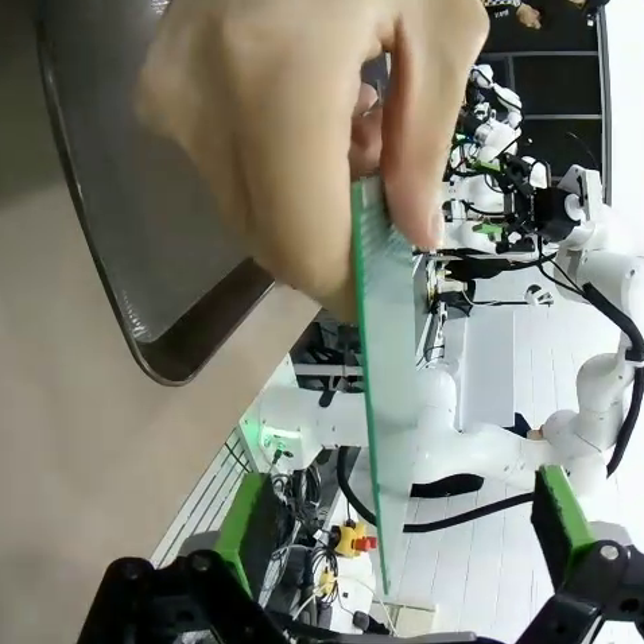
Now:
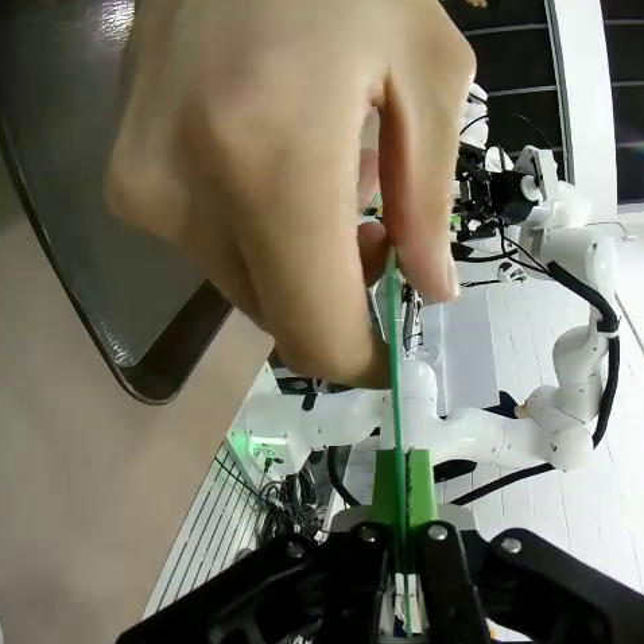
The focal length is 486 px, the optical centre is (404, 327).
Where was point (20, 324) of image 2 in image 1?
[47, 279]
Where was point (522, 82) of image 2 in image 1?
[567, 108]
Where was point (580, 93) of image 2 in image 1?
[623, 125]
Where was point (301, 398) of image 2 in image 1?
[318, 394]
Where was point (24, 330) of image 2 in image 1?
[50, 287]
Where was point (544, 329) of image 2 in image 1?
[566, 358]
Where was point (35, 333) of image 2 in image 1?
[61, 291]
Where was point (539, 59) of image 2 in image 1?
[586, 87]
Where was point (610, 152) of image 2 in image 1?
out of view
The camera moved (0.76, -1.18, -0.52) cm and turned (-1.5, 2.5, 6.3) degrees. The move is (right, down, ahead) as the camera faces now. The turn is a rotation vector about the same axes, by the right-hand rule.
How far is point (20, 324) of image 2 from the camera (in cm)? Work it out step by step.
Same point in image 1: (47, 279)
Lens distortion: too large to triangulate
Depth ≈ 33.5 cm
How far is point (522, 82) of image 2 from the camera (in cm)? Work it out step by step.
Same point in image 1: (567, 108)
Lens distortion: too large to triangulate
Depth ≈ 539.5 cm
